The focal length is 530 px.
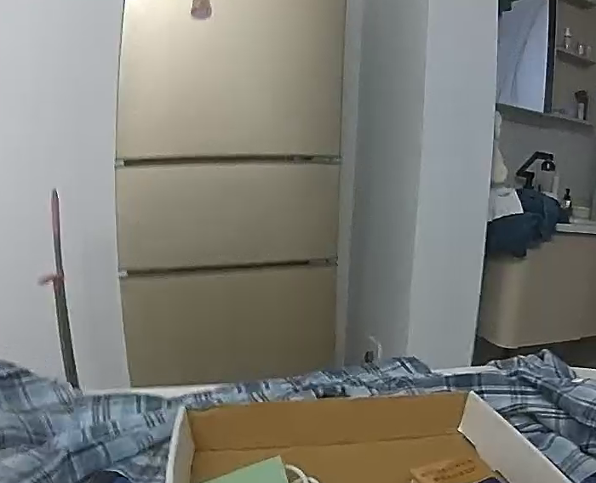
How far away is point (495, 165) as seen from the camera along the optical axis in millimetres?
1494

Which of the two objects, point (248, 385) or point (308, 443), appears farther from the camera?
point (248, 385)

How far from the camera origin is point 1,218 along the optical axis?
58.72 inches

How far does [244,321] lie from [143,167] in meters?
0.435

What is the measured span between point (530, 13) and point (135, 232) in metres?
1.920

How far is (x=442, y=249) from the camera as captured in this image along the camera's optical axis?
4.771 ft

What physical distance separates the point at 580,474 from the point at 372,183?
1.402 m

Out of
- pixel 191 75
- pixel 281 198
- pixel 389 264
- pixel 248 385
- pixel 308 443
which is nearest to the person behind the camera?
pixel 308 443

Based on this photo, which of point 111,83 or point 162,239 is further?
point 111,83

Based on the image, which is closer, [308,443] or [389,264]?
[308,443]

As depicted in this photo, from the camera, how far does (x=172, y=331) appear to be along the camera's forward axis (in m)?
1.194

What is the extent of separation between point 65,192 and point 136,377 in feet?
2.288

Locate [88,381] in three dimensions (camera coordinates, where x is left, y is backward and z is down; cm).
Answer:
(72.0, -163.4, 44.8)

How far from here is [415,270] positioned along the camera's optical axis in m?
1.444

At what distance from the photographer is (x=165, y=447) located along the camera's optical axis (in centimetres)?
39.0

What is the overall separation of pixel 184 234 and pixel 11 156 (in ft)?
2.532

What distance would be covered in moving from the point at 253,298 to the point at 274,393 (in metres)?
0.771

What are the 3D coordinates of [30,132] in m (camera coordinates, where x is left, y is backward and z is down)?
(0.849, -1.485, -0.370)

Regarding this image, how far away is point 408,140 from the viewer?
1462 millimetres

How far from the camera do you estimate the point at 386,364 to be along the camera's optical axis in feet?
1.912

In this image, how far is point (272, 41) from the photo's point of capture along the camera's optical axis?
115.9 centimetres

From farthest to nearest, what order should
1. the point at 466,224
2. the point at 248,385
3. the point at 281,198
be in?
the point at 466,224 → the point at 281,198 → the point at 248,385

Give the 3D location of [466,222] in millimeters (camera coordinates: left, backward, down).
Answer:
(-483, -1463, -63)
